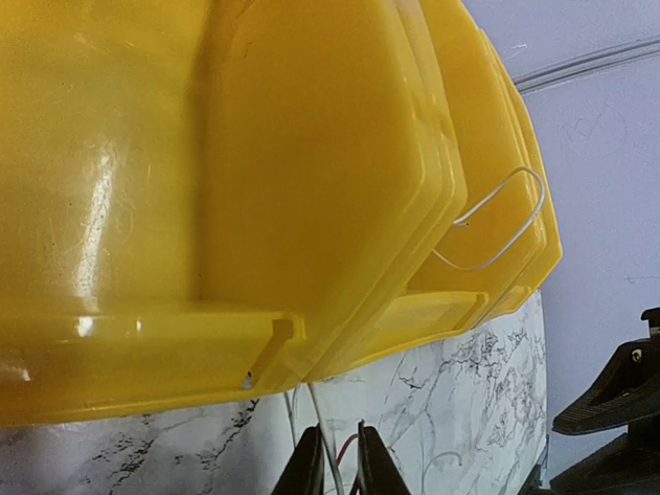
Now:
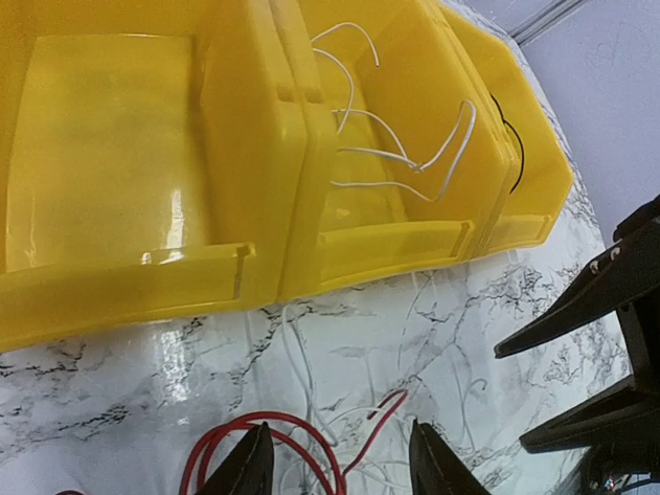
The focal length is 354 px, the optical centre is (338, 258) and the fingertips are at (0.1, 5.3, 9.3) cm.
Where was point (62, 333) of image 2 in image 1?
out of view
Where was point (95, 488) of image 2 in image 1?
out of view
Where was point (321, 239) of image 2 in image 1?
[384, 314]
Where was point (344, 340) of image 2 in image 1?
[331, 411]
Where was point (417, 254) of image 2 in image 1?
[434, 327]
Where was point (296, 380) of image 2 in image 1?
[277, 461]
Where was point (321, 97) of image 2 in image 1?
[449, 129]
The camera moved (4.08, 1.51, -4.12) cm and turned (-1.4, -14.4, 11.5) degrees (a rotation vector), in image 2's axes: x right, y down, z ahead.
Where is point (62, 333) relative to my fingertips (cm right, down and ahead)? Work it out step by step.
In image 1: out of view, so can't triangulate
Depth ~ 8.9 cm
Right of the camera ~ -9.0 cm
Down from the camera ~ 2.4 cm
From the fingertips = (right, down, depth) - fingertips = (-9.0, 2.4, 8.9) - (0.1, 5.3, 9.3) = (-9.1, -2.9, -0.4) cm
Between the fingers? no
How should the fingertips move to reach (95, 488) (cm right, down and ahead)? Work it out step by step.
In image 1: out of view, so can't triangulate
Depth ~ 9.7 cm
Right of the camera ~ -9.7 cm
Down from the camera ~ 9.2 cm
From the fingertips = (right, down, depth) - fingertips = (-9.7, 9.2, 9.7) - (0.1, 5.3, 9.3) = (-9.8, 3.9, 0.4) cm
Between the fingers? no
